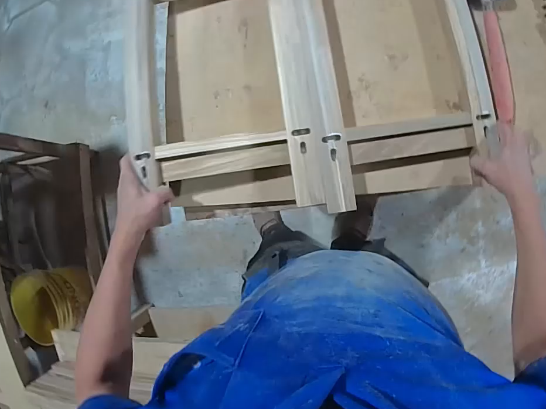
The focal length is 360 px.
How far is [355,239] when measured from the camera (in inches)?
52.67

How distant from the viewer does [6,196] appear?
4.857 ft

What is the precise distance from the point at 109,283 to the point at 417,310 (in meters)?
0.390

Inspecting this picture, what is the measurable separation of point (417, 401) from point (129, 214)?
0.440 metres

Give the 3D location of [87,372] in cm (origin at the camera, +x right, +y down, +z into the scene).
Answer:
(-24.4, 22.4, 38.8)

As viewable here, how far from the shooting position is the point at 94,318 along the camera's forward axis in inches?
17.02

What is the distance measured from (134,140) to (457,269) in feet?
4.312

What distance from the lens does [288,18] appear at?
0.537 meters

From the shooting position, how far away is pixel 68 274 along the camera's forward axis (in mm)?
1457

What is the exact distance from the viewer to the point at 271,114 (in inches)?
23.59

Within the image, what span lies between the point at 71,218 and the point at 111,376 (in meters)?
1.355

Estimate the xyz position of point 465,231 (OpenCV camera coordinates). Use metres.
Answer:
(0.775, 0.127, 1.320)

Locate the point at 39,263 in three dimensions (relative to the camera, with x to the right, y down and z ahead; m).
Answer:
(-1.179, 0.328, 1.529)

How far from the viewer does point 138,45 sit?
1.779 ft

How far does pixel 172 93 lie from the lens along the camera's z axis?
0.616 m

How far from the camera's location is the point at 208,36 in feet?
1.972
